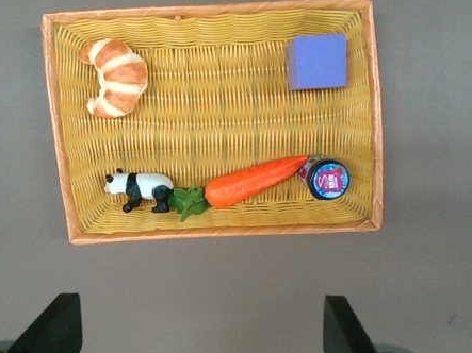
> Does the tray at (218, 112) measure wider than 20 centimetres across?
yes
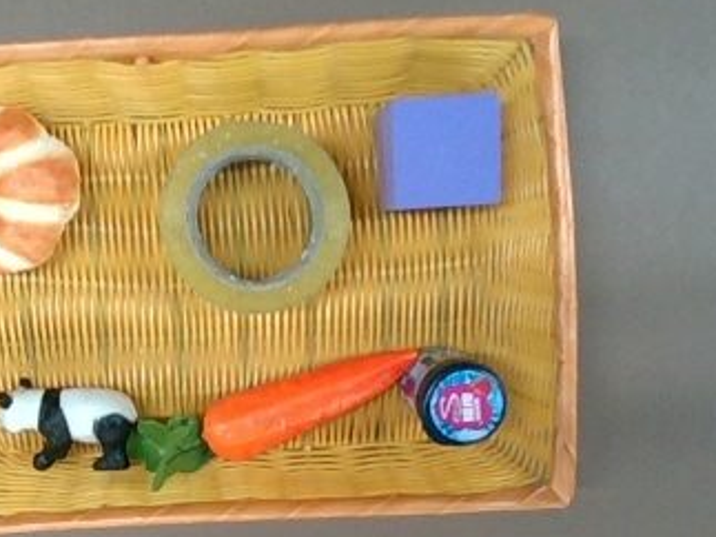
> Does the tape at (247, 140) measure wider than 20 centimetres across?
no
